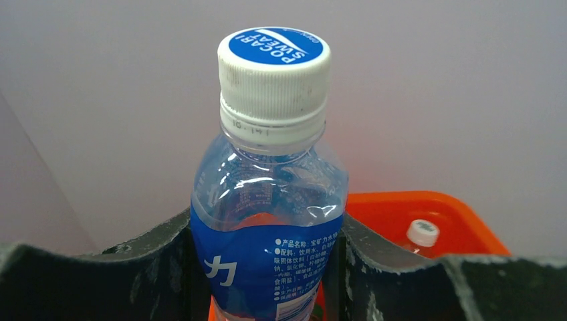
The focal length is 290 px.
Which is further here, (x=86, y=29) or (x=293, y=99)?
(x=86, y=29)

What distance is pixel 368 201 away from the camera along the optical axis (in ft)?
1.220

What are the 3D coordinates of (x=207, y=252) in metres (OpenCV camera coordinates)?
(-0.023, 0.027, 0.088)

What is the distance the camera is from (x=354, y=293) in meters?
0.067

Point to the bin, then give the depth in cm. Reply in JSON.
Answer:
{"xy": [428, 207], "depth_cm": 35.9}

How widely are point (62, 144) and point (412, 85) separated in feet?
1.616

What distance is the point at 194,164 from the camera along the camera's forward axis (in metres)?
0.432

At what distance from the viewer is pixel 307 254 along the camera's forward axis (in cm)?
8.9

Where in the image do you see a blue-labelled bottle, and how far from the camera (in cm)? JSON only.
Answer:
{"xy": [267, 201], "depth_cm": 8.4}

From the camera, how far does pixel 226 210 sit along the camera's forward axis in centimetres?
8.3

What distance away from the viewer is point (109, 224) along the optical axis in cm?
49.1

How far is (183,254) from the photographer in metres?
0.085

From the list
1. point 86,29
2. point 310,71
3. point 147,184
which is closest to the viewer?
point 310,71

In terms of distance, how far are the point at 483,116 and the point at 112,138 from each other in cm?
52.3

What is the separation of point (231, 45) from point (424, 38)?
0.349 meters

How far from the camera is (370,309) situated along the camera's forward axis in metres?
0.061

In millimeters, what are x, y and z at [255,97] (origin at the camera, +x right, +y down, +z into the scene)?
(-7, -16, 72)

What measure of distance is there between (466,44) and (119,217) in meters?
0.571

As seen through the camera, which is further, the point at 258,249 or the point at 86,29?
the point at 86,29
